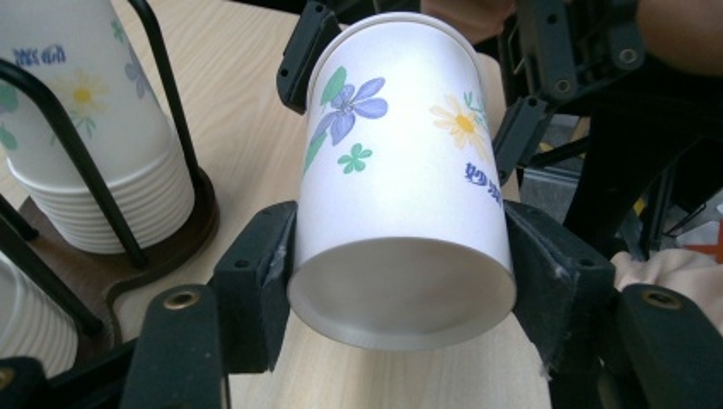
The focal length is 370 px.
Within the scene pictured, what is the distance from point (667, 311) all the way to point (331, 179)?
64mm

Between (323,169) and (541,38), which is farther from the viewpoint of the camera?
(541,38)

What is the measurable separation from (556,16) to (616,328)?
0.369 feet

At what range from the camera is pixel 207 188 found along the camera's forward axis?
0.242 metres

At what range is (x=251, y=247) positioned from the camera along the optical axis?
0.244 ft

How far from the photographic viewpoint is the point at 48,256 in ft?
0.643

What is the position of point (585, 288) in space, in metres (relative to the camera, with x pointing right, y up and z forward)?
(0.040, -0.015, 0.066)

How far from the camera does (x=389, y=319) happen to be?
9.0cm

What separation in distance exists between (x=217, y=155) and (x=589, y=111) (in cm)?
39.0

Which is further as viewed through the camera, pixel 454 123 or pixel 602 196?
pixel 602 196

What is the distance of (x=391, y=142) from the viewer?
0.078 meters

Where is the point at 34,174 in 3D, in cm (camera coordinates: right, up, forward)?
(-14.2, 1.3, 15.9)

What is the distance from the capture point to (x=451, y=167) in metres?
0.076

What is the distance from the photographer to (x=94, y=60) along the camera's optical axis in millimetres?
141

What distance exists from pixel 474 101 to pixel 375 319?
6.0cm

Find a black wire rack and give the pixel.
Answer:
(169,80)

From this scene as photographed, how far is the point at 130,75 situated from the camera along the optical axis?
159 mm

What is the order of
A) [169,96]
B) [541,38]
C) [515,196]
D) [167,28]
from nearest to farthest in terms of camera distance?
1. [541,38]
2. [169,96]
3. [515,196]
4. [167,28]

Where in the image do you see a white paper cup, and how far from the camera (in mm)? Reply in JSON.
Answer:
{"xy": [401, 212], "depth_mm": 69}
